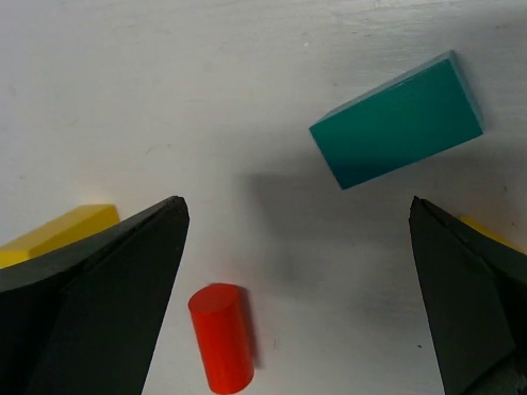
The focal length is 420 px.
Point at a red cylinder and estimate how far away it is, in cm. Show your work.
Pixel: (217, 311)
Edges: (212, 284), (234, 392)
Size in pixels = √((234 − 212)² + (392 − 284)²) = 110 px
Actual size ≈ 5.5 cm
Distance = focal length × actual size ÷ size in pixels = 420 × 5.5 ÷ 110 = 21.0 cm
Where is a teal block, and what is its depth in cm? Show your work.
Pixel: (418, 114)
Edges: (327, 161), (467, 91)
Size in pixels = √((467 − 327)² + (161 − 91)²) = 157 px
Actual size ≈ 4.9 cm
Distance = focal length × actual size ÷ size in pixels = 420 × 4.9 ÷ 157 = 13.1 cm
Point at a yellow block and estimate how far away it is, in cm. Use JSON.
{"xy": [87, 219], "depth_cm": 20.5}
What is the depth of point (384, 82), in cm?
15.1
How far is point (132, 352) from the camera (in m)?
0.107
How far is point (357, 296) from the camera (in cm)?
18.6
